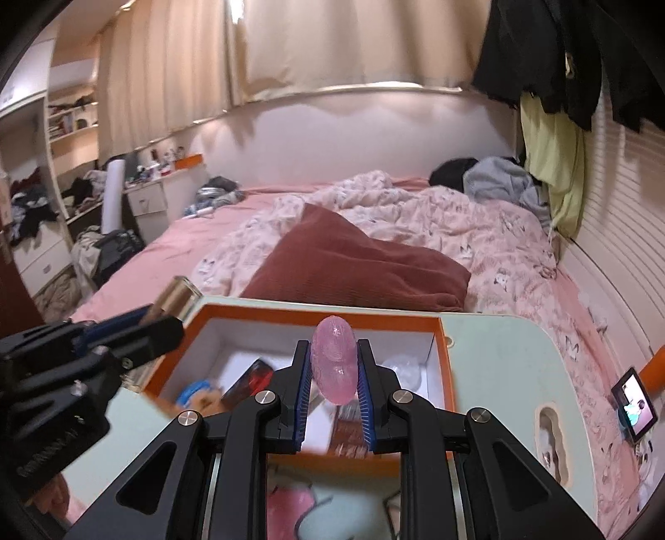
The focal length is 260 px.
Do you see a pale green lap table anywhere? Yes
